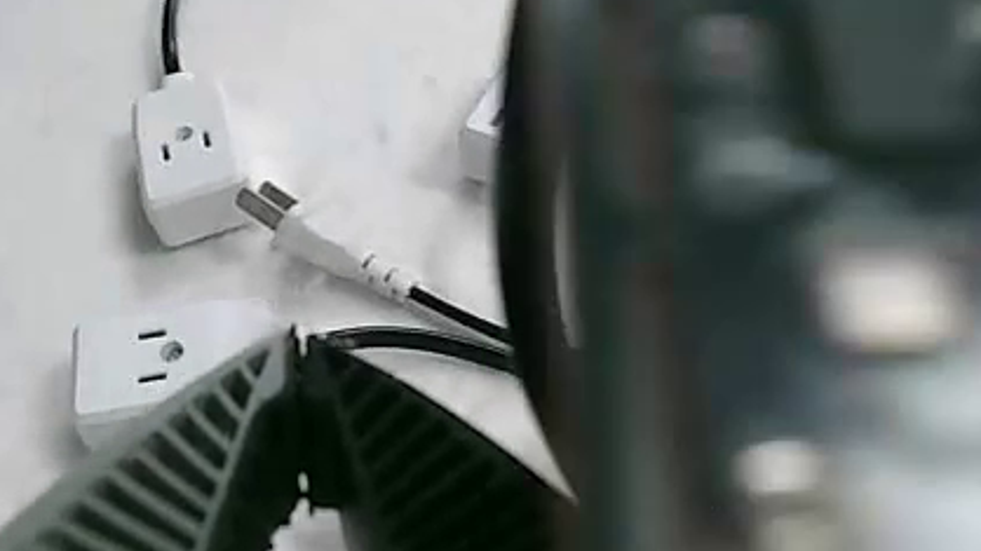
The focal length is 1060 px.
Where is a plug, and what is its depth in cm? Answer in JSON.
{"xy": [193, 174], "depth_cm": 29.5}
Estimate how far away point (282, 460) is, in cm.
11.6
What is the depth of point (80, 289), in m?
0.301
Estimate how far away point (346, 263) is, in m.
0.281
